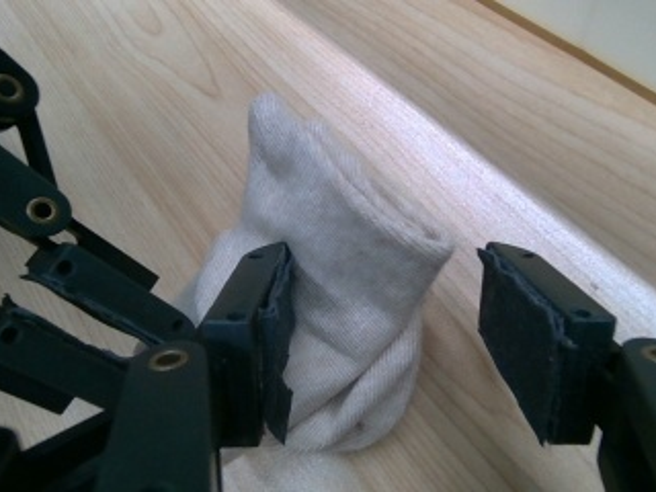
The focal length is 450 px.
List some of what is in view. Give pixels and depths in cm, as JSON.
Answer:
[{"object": "bundled cloth", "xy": [345, 298], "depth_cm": 8.2}]

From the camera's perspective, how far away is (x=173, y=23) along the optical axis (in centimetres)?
18.6

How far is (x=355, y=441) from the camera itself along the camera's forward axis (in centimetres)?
10.6

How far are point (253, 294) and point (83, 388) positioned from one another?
0.046 meters

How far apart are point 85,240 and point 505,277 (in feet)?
0.284

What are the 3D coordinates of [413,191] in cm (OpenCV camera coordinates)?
(2.6, -1.6, 13.2)

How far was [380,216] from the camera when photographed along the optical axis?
7.6 centimetres

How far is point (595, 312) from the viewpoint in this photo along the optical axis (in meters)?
0.067

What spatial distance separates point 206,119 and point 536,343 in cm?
13.5

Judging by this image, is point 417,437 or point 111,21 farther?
point 111,21

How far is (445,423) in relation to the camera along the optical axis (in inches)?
4.28

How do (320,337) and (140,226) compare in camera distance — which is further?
(140,226)

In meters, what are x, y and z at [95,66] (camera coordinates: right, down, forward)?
(-0.097, -0.075, 0.189)

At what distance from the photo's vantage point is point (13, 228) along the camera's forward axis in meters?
0.083

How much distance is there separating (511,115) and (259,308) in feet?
0.343

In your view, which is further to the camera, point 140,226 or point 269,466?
point 140,226

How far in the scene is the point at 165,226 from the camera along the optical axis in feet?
0.497

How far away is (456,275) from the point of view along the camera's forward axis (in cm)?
12.0
